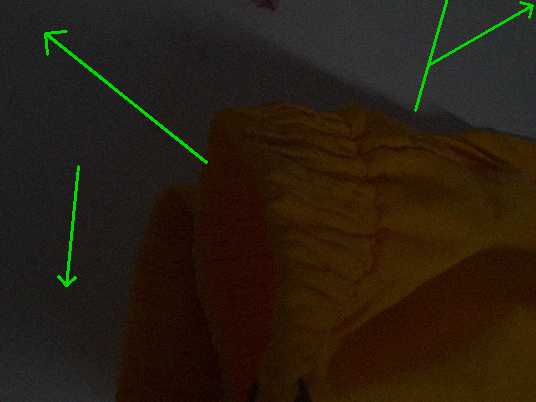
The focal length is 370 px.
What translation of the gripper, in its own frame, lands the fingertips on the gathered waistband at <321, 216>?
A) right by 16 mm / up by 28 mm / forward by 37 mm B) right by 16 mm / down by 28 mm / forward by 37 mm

A

